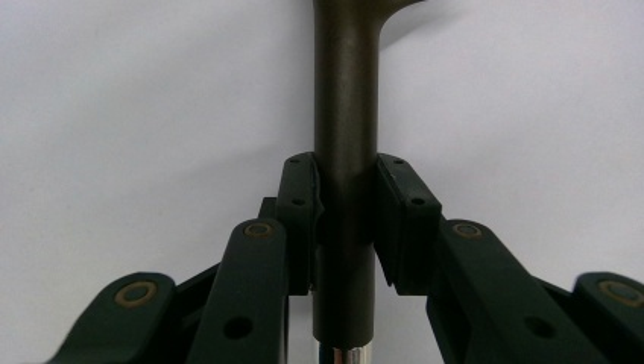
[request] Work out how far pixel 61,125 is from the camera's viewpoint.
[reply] About 11.1 cm.
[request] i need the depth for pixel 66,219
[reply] About 11.6 cm.
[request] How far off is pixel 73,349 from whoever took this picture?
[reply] About 4.7 cm.
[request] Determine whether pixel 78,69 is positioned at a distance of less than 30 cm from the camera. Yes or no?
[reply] Yes.
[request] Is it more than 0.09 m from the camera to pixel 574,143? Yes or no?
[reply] Yes.
